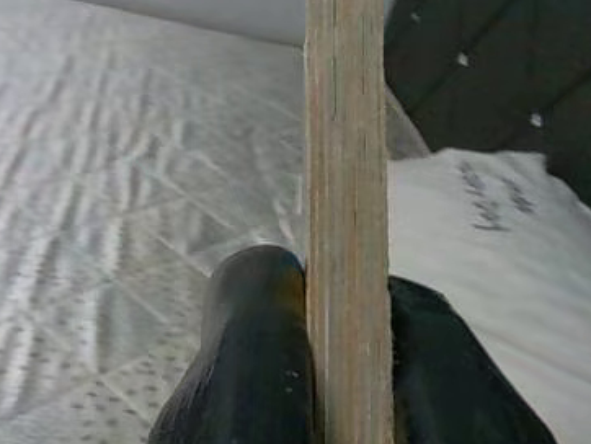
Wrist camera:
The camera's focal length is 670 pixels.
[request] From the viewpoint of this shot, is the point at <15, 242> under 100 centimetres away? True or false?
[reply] True.
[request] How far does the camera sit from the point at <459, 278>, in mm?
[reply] The camera sees the point at <459, 278> at a depth of 573 millimetres.
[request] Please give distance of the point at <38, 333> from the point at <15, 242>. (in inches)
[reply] Measured in 3D, the distance from the point at <38, 333> to the point at <15, 242> is 5.5 inches.
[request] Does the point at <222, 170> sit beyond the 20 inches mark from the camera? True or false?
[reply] True.
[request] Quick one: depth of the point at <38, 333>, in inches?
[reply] The distance between the lens and the point at <38, 333> is 23.3 inches.
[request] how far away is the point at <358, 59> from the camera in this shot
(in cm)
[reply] Measured from the camera, the point at <358, 59> is 8.2 centimetres away.
